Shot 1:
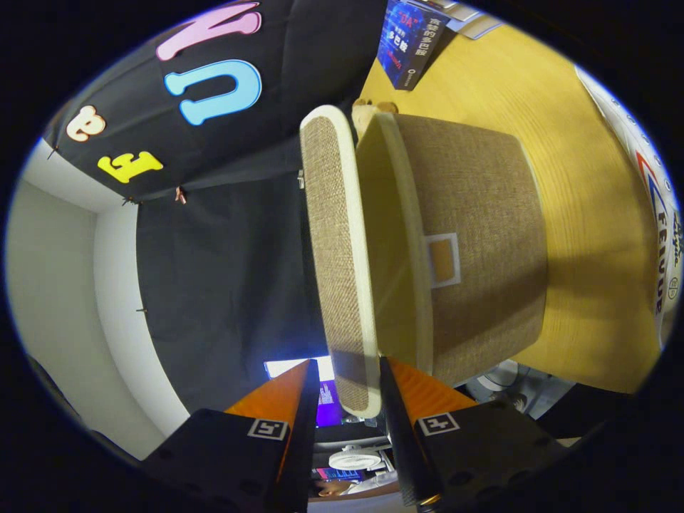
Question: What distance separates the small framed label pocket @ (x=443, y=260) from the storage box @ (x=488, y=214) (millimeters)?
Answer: 70

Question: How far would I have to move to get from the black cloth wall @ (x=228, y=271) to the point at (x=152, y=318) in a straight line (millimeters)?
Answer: 586

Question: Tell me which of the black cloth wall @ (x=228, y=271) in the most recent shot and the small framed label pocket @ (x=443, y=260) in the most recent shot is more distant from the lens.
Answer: black cloth wall

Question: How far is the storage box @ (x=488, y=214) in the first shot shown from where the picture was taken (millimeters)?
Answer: 171

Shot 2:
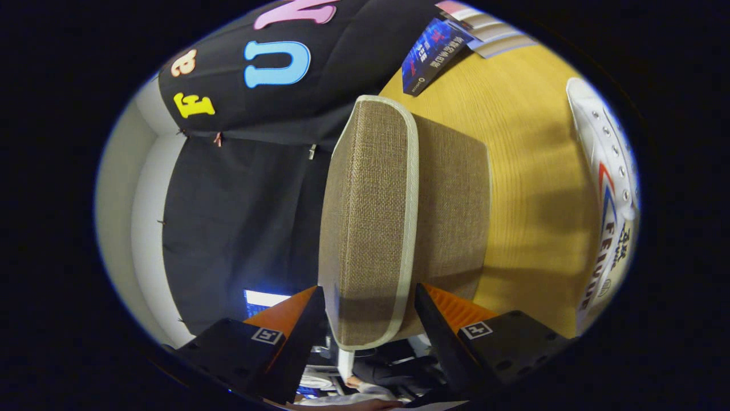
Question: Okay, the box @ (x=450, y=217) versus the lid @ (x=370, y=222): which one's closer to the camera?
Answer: lid

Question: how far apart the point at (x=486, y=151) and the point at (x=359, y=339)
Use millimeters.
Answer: 299

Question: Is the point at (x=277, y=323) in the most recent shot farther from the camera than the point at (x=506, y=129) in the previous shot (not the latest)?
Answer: no

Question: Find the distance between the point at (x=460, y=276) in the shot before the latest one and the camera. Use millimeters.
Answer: 165

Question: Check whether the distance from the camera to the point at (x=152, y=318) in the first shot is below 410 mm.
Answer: no

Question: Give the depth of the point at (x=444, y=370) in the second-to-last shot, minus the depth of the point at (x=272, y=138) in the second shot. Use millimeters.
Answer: -866

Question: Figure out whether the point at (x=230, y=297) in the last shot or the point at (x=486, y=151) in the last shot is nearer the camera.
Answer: point at (x=486, y=151) in the last shot

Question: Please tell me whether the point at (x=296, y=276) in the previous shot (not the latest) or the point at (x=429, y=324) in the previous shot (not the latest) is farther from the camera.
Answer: point at (x=296, y=276) in the previous shot (not the latest)

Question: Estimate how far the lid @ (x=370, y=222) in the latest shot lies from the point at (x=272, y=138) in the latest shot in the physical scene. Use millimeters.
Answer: 1244

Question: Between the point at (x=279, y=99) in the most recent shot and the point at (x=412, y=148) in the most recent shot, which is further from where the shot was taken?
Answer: point at (x=279, y=99) in the most recent shot

